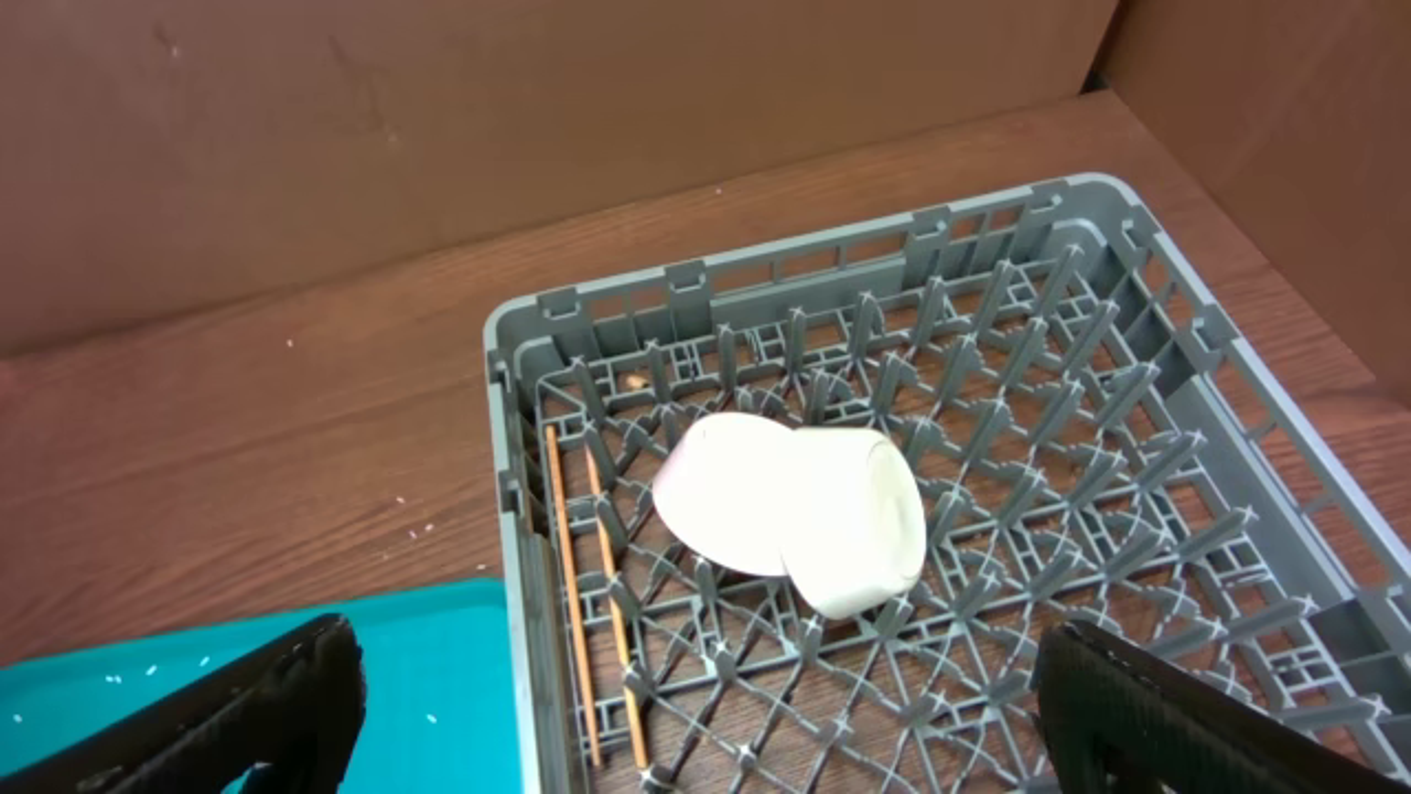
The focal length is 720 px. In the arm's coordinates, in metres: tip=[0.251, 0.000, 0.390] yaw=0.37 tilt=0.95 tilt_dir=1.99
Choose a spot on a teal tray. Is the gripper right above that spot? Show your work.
Teal tray: pixel (437, 746)
Spot straight below the gripper: (743, 772)
Error right in the picture ≈ -0.198 m
Error up in the picture ≈ 0.014 m
Picture right, in the arm's axes = (cos(yaw), sin(yaw)) = (cos(0.37), sin(0.37)) = (0.932, 0.362)
Picture up, in the arm's axes = (-sin(yaw), cos(yaw)) = (-0.362, 0.932)
Move = error right * picture right + error up * picture up = -0.198 * (0.932, 0.362) + 0.014 * (-0.362, 0.932) = (-0.190, -0.059) m
Target = tip + move = (0.251, 0.000) + (-0.190, -0.059) = (0.061, -0.059) m
Length of the move = sqrt((-0.190)^2 + (-0.059)^2) = 0.199 m
Lined up (within 0.02 m)? 0.199 >= 0.02, so no
